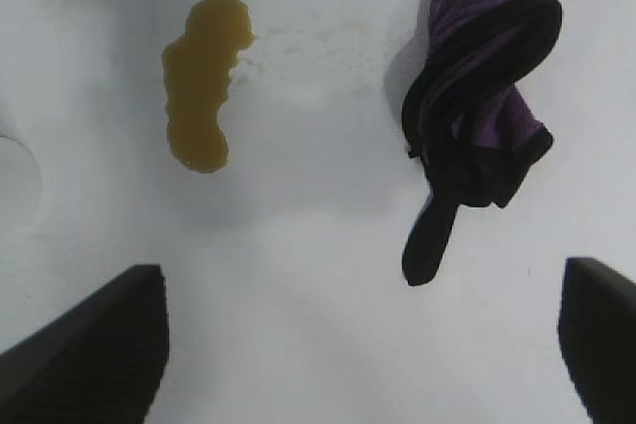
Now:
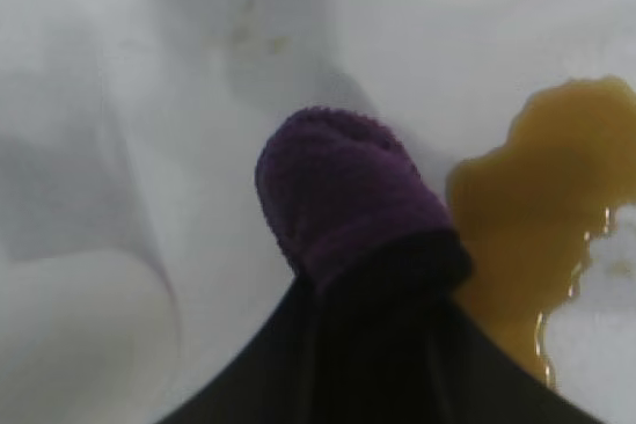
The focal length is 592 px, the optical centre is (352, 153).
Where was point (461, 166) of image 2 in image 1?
[166, 48]
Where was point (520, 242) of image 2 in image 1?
[198, 79]
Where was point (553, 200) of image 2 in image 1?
[209, 55]
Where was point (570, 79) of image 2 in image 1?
out of view
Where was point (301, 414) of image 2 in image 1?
on the gripper
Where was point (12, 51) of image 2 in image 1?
out of view
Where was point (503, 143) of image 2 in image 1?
[183, 32]
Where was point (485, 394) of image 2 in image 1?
on the gripper
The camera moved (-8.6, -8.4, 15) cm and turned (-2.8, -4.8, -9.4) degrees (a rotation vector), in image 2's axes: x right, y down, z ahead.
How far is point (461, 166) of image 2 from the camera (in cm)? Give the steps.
Match in image 1: (166, 48)
Lens distortion: small
Corrected for the turn = (166, 48) rotated by (2.8, 4.8, 9.4) degrees = (239, -4)
Disparity in x = 239 − 461 = -222 px
Pixels from centre = 239 − 352 = -113 px
Depth = (focal length × move right − pixels from centre × move ahead) / disparity = (592 × (-8.6) − (-113) × 15) / (-222) = (-5091.2 − (-1695)) / (-222) = -3396.2 / (-222) = 15.3 cm
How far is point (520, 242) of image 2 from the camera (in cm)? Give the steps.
Match in image 1: (198, 79)
Lens distortion: small
Corrected for the turn = (198, 79) rotated by (2.8, 4.8, 9.4) degrees = (265, 31)
Disparity in x = 265 − 520 = -255 px
Pixels from centre = 265 − 352 = -87 px
Depth = (focal length × move right − pixels from centre × move ahead) / disparity = (592 × (-8.6) − (-87) × 15) / (-255) = (-5091.2 − (-1305)) / (-255) = -3786.2 / (-255) = 14.8 cm
